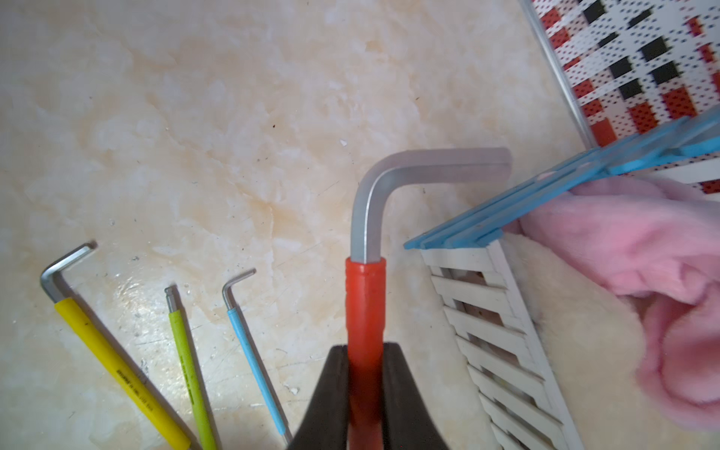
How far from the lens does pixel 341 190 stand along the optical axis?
0.255m

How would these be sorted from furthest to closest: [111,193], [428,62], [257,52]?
[428,62] > [257,52] > [111,193]

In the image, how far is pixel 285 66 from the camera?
0.832 ft

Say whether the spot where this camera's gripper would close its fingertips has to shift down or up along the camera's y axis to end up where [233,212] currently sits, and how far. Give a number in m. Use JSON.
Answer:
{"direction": "up", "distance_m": 0.059}

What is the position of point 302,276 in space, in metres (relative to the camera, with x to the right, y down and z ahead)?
(-0.055, 0.047, 0.237)

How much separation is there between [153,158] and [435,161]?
0.790 ft

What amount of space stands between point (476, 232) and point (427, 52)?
22.8 cm

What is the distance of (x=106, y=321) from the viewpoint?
19.5cm

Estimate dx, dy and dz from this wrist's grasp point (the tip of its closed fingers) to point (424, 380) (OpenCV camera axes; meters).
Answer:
(0.064, 0.100, 0.162)

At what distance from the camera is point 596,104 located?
0.368 metres

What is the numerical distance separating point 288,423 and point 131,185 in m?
0.231

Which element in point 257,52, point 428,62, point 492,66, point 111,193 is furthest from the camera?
point 492,66

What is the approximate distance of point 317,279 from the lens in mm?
240

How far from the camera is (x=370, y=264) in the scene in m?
0.083

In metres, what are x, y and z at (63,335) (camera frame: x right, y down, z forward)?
(-0.222, 0.079, 0.187)

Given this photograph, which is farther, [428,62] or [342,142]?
[428,62]

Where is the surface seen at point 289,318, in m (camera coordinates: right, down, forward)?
(-0.065, 0.082, 0.230)

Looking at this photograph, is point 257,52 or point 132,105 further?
point 257,52

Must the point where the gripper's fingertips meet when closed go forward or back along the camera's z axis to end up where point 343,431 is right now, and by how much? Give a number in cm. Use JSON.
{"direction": "back", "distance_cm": 3.3}

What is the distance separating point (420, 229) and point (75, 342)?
30.2cm

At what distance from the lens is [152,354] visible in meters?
0.201

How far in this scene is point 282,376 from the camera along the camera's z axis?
0.734 ft

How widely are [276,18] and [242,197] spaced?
0.573 feet

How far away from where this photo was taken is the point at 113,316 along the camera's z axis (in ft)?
0.644

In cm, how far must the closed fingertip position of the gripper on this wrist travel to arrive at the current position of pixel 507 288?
13.2

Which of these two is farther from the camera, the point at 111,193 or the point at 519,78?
the point at 519,78

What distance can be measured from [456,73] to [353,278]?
0.318 m
